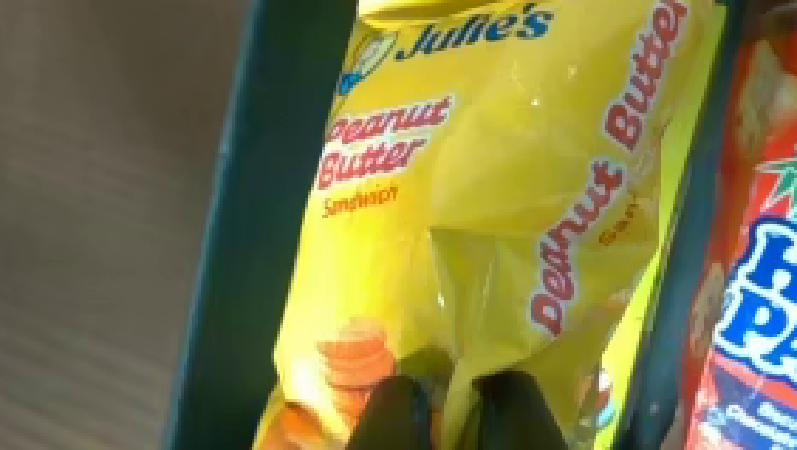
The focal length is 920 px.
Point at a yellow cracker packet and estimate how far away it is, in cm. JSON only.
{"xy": [527, 46], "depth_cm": 10.7}
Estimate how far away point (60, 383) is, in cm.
27.0
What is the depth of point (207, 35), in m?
0.256
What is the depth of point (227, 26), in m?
0.255
